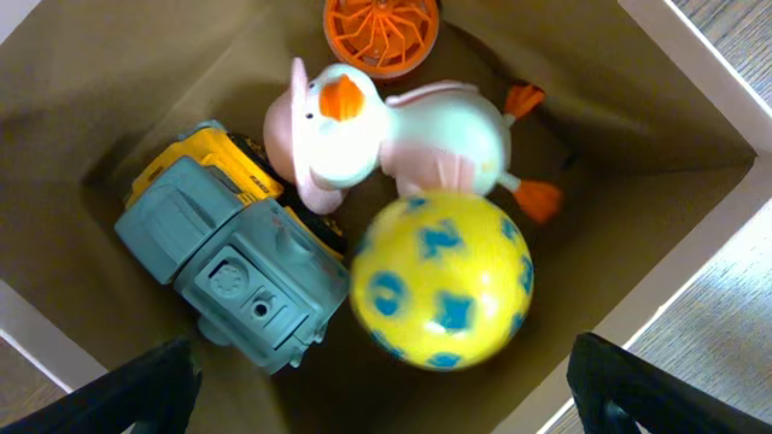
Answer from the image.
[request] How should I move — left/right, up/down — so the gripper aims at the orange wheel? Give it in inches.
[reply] 0.1 inches left and 2.8 inches up.
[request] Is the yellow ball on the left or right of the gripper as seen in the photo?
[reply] Right, I think.
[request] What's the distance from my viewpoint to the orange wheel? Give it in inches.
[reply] Roughly 6.6 inches from the viewpoint.
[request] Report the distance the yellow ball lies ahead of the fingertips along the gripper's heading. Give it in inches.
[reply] Around 1.3 inches forward.
